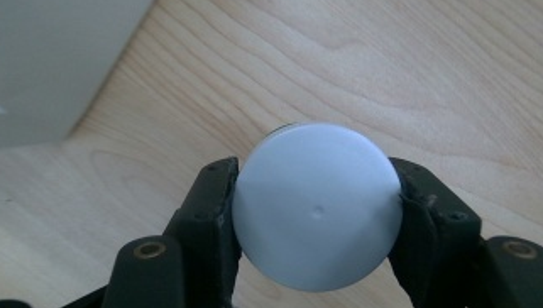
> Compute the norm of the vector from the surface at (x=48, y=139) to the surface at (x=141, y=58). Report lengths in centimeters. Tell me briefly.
Roughly 5.9 cm.
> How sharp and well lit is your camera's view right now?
The view is a little soft and grainy, with muted, fairly even light.
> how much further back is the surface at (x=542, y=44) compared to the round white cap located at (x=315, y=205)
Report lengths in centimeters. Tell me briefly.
Looks like 9.6 cm.
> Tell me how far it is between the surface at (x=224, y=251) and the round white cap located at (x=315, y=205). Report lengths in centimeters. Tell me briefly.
Best guess: 2.3 cm.
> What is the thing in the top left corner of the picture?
It's a plain grey object with a flat surface and a straight edge, though I can't tell exactly what it is.
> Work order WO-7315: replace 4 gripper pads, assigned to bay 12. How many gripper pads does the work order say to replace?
The work order says to replace 4 gripper pads.
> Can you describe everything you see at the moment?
I'm looking down at a light wood-grain surface, with my two black gripper fingers on either side of a round, pale lid-like object. A plain grey object also reaches into view from one corner.
